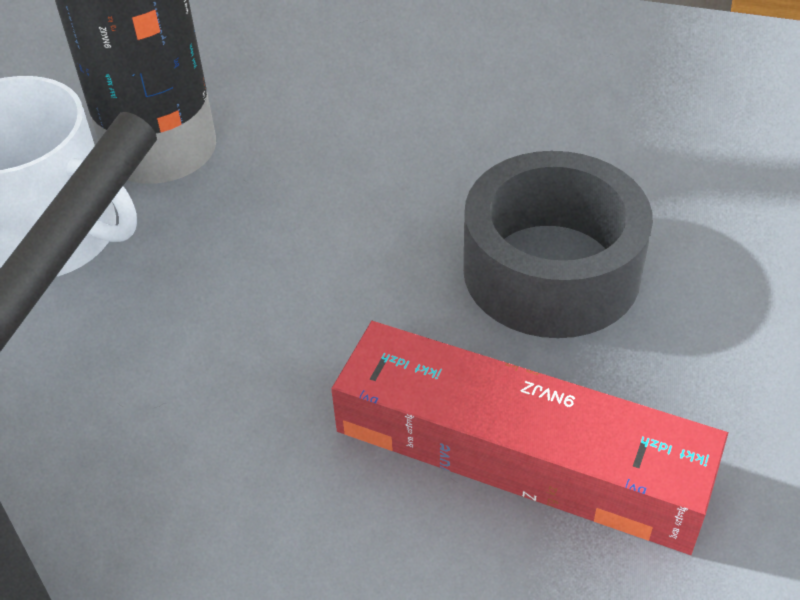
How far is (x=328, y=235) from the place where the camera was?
0.664 meters

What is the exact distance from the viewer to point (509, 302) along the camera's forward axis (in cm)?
59.5

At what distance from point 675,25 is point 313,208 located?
32.2cm

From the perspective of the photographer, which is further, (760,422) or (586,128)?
(586,128)

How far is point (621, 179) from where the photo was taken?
0.620m

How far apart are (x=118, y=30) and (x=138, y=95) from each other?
1.82 inches

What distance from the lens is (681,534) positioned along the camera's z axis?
1.649 feet

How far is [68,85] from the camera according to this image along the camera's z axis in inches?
30.49

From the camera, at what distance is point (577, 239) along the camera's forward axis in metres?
0.656

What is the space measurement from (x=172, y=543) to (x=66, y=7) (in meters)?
0.309

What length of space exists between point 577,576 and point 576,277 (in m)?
0.156

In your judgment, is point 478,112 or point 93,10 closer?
point 93,10

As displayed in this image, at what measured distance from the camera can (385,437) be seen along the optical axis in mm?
549

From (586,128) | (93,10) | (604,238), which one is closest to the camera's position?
(93,10)

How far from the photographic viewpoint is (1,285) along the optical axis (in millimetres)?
470

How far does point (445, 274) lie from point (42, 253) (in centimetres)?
24.5

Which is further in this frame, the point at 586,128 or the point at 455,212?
the point at 586,128

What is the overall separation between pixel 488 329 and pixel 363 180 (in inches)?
5.83

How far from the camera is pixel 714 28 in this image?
798mm

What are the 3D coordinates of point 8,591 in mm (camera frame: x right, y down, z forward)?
(-147, 110, 405)

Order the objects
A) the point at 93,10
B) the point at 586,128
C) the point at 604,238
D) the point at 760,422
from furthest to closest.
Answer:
the point at 586,128
the point at 604,238
the point at 93,10
the point at 760,422

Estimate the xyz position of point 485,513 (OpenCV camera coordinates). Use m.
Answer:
(0.042, 0.105, 0.531)

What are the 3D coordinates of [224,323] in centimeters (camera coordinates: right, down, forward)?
(-10.1, 1.4, 61.9)
